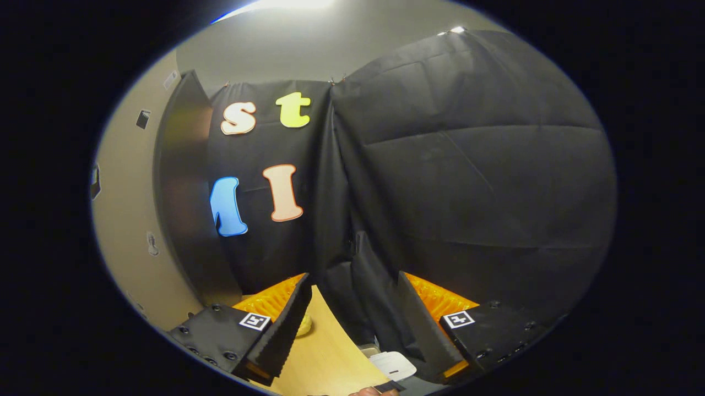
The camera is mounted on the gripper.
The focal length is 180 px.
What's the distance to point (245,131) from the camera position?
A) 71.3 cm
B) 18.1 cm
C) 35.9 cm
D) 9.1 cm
A
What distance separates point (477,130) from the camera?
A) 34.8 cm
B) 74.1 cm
A
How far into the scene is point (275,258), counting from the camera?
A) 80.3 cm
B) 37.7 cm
A
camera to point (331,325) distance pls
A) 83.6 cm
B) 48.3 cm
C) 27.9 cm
B
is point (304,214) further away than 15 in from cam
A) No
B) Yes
B
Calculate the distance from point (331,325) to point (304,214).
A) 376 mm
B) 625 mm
B
